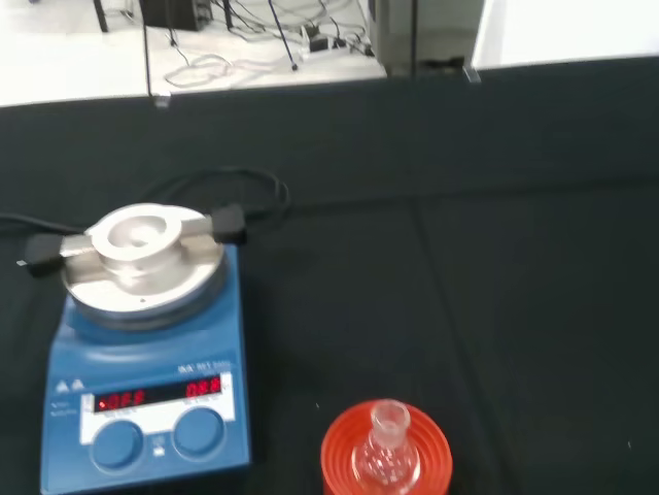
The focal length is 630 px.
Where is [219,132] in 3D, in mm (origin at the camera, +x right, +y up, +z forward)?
(-161, 166, 902)

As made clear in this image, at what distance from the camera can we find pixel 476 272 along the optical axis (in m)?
0.670

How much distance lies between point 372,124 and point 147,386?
53.2 cm

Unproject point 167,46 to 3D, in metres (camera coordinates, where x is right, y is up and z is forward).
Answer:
(-0.727, 0.889, 2.792)

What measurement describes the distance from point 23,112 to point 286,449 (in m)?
0.718

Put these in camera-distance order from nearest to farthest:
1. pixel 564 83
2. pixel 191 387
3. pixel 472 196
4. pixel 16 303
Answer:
1. pixel 191 387
2. pixel 16 303
3. pixel 472 196
4. pixel 564 83

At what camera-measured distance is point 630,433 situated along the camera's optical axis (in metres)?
0.521

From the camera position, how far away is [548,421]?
532 millimetres

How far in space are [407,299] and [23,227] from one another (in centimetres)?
46.1

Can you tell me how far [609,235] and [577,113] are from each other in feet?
0.902

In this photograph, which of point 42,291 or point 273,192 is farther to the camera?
point 273,192

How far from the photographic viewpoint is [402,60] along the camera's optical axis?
2405 mm

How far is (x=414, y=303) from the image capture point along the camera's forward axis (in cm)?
63.8

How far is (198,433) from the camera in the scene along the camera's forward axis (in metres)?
0.487

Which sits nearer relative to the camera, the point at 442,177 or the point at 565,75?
the point at 442,177

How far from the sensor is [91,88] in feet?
8.231

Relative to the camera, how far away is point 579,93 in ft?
3.150

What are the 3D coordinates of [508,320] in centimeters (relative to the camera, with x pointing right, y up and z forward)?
(17.2, -7.0, 61.8)

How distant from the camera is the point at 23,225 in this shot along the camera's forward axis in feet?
2.471

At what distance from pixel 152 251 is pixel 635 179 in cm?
59.1

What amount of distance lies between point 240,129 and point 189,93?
0.471 feet

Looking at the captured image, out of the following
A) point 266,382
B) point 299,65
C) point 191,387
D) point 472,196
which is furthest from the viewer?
point 299,65

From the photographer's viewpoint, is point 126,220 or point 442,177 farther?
point 442,177
